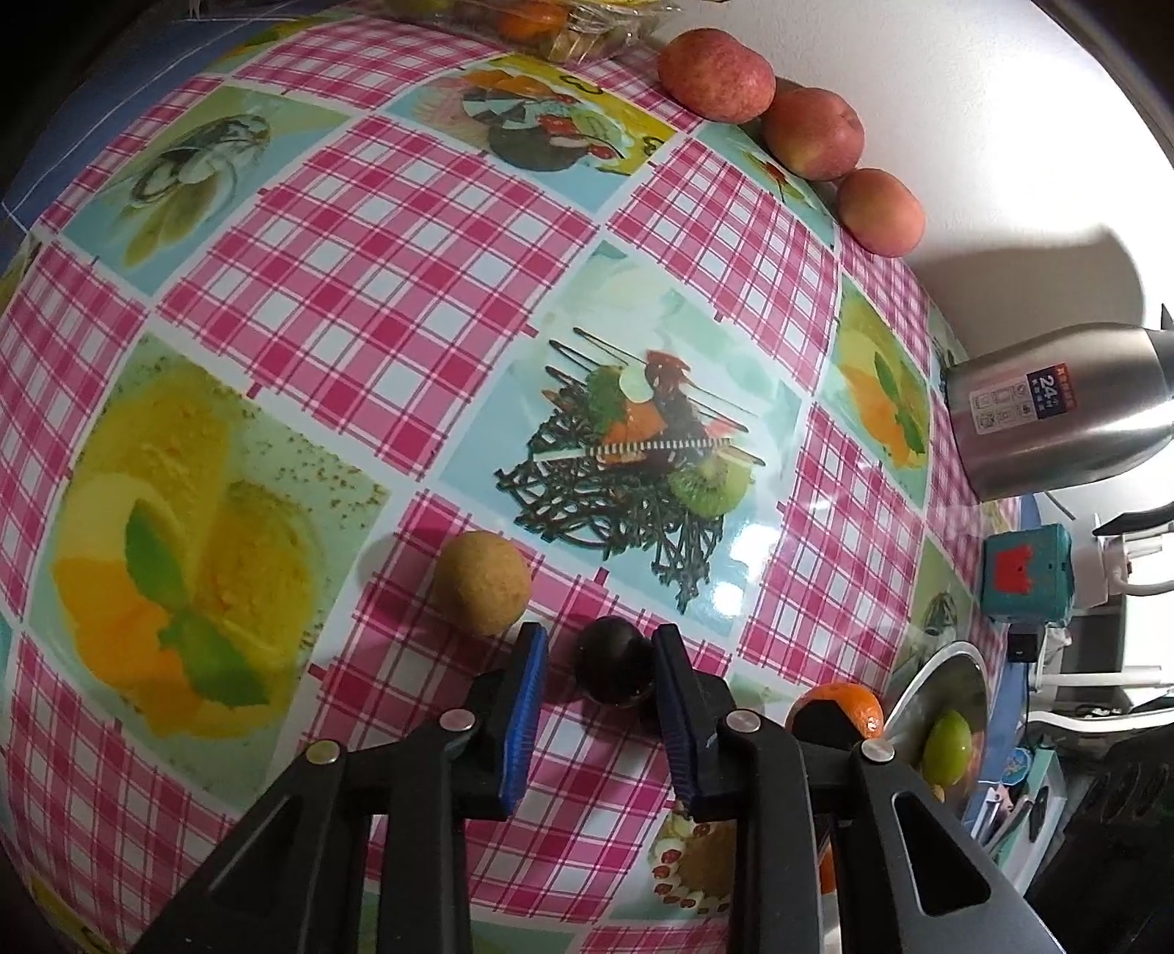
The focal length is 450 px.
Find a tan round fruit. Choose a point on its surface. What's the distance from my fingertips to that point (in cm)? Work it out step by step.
Where the fingertips would meet: pixel (594, 634), depth ≈ 13.1 cm
Tan round fruit: pixel (483, 577), depth ≈ 10.7 cm
Forward = object depth - fingertip depth = 10.7 - 13.1 = -2.4 cm
Right of the fingertips ≈ -2.7 cm
Down from the fingertips ≈ -2.0 cm
Straight-line distance = sqrt(forward^2 + right^2 + down^2) = sqrt((-2.4)^2 + (-2.7)^2 + (-2.0)^2) = 4.1 cm
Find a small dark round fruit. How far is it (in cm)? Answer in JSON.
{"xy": [613, 657], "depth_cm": 11.9}
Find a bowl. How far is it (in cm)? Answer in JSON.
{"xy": [952, 680], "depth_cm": 21.3}
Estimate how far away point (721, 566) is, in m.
0.161
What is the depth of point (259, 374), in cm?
10.4
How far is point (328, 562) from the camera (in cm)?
10.9
